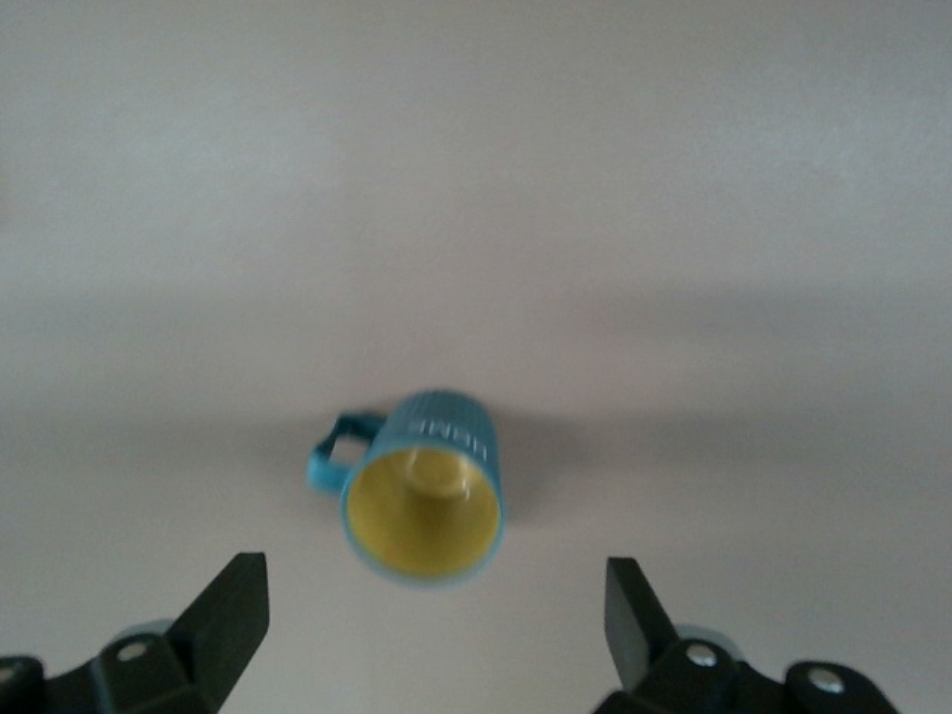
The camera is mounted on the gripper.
To be level with the cup near (421,499), the gripper must still advance 8.2 inches.
In the left-right direction, the cup near (421,499) is displaced from the claw by 1.0 inches left.
